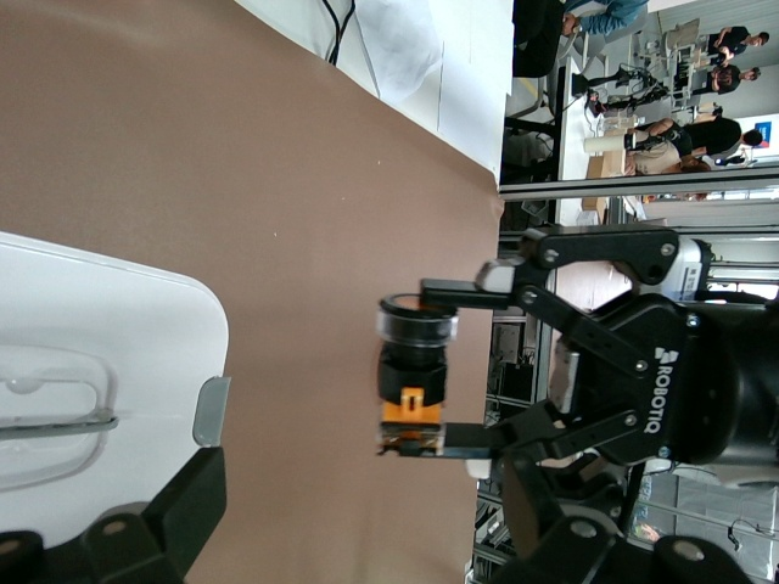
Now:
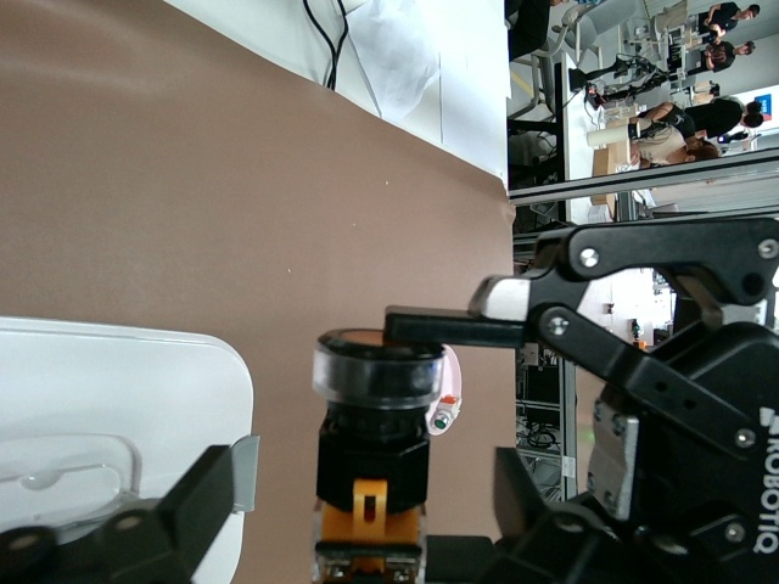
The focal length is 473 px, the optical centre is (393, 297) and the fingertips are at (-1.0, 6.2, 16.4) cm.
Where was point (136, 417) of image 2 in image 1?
[116, 342]
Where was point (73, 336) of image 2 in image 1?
[65, 258]
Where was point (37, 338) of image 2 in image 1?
[31, 256]
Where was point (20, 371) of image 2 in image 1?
[12, 283]
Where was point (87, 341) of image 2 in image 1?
[77, 265]
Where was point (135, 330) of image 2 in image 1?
[124, 262]
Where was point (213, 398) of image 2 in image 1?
[190, 335]
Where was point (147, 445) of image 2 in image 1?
[124, 369]
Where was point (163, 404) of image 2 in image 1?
[143, 334]
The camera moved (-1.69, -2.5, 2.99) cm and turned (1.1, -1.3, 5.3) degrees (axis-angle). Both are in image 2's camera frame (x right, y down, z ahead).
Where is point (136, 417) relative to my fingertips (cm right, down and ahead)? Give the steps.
Match in image 1: (116, 342)
Lens distortion: small
Corrected for the turn = (116, 342) rotated by (-1.1, 1.3, -5.3) degrees = (135, 375)
Parallax in y = 375 - 417 = -42 px
Pixels from centre = 375 - 297 = 78 px
Depth = (focal length * move down - pixels from centre * move ahead) / parallax = (473 * (-2.5) - 78 * 2.99) / (-42) = (-1182.5 - 233.22) / (-42) = -1415.72 / (-42) = 33.7 cm
Right of the camera: about -18.5 cm
Down from the camera: about 8.7 cm
Offset = (right, down, depth) - fingertips = (-18.5, 8.7, 33.7) - (-1.0, 6.2, 16.4) = (-17.5, 2.5, 17.3) cm
Between the fingers? no
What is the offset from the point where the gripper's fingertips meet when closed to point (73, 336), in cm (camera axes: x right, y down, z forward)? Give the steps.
Match in image 1: (65, 258)
Lens distortion: small
Corrected for the turn = (65, 258) rotated by (-1.1, 1.3, -5.3) degrees = (79, 297)
Parallax in y = 297 - 336 = -39 px
Pixels from centre = 297 - 297 = 0 px
Depth = (focal length * move down - pixels from centre * move ahead) / parallax = (473 * (-2.5) - 0 * 2.99) / (-39) = (-1182.5 - 0) / (-39) = -1182.5 / (-39) = 30.3 cm
Right of the camera: about -20.7 cm
Down from the camera: about 2.5 cm
Offset = (right, down, depth) - fingertips = (-20.7, 2.5, 30.3) - (-1.0, 6.2, 16.4) = (-19.7, -3.7, 13.9) cm
Between the fingers? no
